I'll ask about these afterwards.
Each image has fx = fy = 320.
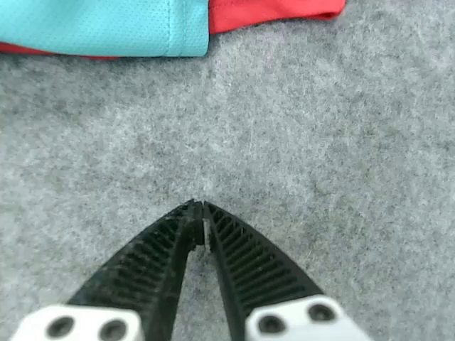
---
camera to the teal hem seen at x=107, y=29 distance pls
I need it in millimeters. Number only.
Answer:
121
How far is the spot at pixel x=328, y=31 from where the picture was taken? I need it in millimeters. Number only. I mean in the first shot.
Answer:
152
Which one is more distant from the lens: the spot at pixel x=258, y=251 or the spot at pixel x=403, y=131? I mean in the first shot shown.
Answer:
spot at pixel x=403, y=131
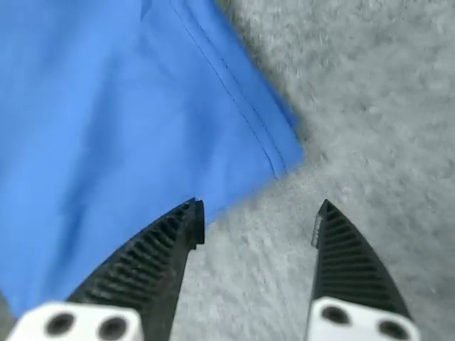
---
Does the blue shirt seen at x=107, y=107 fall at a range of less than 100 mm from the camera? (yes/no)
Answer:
no
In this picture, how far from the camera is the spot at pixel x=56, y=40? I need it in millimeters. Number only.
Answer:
174
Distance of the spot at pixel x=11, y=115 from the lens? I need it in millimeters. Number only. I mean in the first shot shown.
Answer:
126
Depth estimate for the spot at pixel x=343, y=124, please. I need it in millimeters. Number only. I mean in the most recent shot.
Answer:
169
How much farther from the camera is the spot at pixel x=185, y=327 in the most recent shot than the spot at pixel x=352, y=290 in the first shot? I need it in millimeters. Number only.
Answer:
43
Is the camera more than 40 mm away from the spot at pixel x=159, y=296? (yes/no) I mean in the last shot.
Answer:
yes
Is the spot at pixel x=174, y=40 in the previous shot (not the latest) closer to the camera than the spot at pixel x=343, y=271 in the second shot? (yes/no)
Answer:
no
